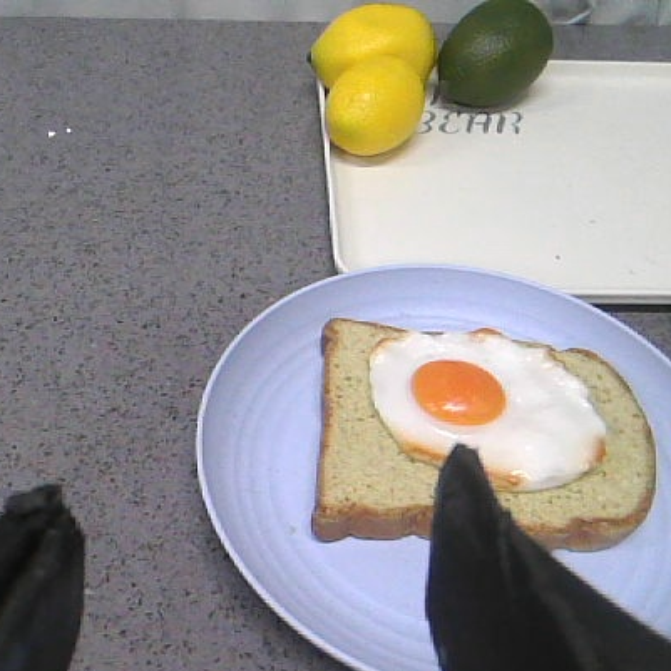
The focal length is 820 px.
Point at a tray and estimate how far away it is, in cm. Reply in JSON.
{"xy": [636, 183], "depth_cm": 52.7}
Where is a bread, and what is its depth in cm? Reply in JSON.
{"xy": [373, 492], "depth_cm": 33.4}
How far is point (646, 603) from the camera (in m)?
0.32
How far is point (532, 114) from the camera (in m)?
0.58
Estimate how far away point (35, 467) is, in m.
0.37
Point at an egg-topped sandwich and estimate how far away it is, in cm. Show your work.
Position in the image: (556, 425)
Opposite edges: (323, 428), (654, 446)
Apparent size = sqrt((654 - 323)^2 + (446 - 428)^2) = 331 px
Real size: about 14.1 cm
Depth = focal length * real size / apparent size = 820 * 14.1 / 331 = 34.9 cm
